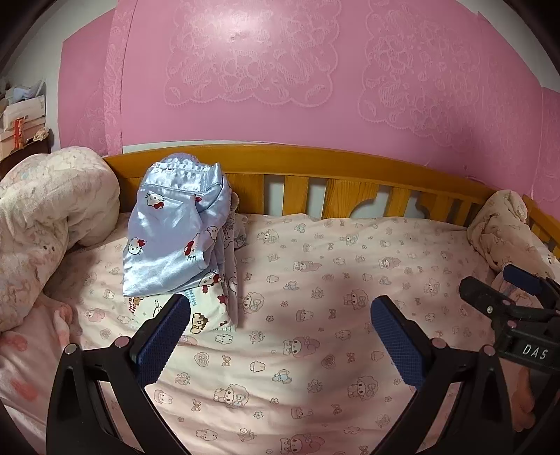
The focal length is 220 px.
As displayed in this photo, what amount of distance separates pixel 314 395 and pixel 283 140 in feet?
1.464

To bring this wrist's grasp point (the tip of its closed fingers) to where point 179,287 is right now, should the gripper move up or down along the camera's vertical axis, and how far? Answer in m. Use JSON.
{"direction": "down", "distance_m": 0.030}

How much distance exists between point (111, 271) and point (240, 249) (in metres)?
0.256

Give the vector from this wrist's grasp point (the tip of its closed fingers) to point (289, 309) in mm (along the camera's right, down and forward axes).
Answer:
(15, 75, 161)

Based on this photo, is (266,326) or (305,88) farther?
(305,88)

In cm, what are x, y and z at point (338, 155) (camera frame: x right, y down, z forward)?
(11.8, -15.2, 39.9)

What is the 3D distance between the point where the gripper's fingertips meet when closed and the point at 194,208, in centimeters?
15.9

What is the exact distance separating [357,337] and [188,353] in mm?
226

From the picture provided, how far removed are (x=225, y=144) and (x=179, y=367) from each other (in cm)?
39.4

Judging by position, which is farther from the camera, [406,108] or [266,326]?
[406,108]

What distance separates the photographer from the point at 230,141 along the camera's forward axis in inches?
16.65

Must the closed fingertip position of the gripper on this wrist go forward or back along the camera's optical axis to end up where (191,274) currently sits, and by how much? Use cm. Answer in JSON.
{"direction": "forward", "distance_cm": 7.9}

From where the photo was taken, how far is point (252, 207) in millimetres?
461

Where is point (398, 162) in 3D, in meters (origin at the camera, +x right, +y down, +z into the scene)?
(0.257, -0.150, 0.396)

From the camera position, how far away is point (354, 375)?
216mm

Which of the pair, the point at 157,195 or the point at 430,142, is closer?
the point at 157,195

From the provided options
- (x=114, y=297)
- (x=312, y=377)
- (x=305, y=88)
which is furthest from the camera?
(x=305, y=88)

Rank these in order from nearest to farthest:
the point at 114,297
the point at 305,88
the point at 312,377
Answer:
the point at 312,377 < the point at 114,297 < the point at 305,88

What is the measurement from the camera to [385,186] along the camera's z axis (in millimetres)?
442

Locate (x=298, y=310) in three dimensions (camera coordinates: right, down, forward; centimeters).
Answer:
(2.8, 11.1, 29.2)

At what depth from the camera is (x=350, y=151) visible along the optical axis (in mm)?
423

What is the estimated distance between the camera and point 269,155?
1.317 ft

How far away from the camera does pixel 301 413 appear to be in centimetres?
17.9

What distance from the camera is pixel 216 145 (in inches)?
15.62

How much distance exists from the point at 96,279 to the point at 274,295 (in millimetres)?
329

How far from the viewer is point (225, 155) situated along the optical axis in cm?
40.2

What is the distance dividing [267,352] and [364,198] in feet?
1.194
